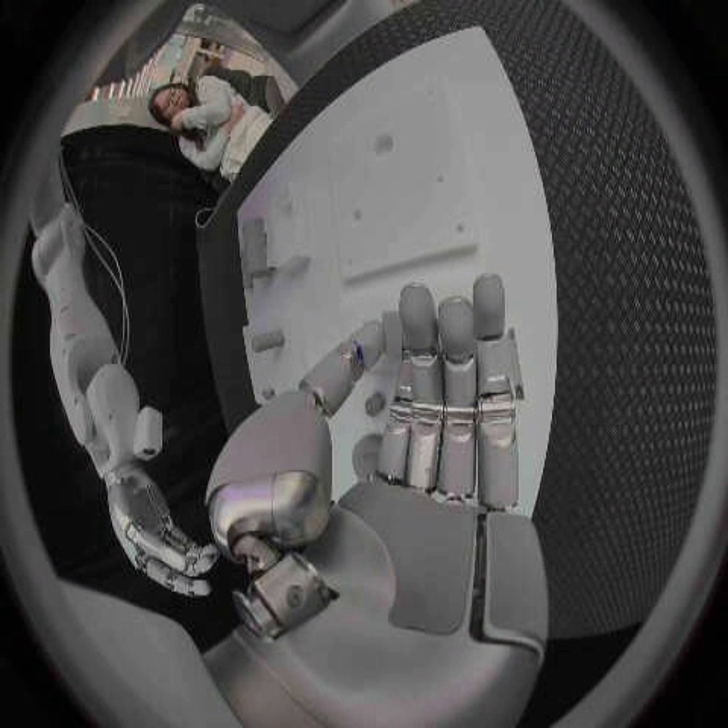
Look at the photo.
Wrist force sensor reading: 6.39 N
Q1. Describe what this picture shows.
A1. A fisheye view from a robot's wrist shows its grey metallic hand over a white board with pale parts on it, with another robot arm to the left and a person with folded arms in the background.

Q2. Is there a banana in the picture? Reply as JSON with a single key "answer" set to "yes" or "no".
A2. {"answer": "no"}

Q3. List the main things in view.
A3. robot hand, second robot arm, white board with parts, person

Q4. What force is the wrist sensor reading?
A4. 6.39 N

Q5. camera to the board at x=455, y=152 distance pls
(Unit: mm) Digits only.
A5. 103

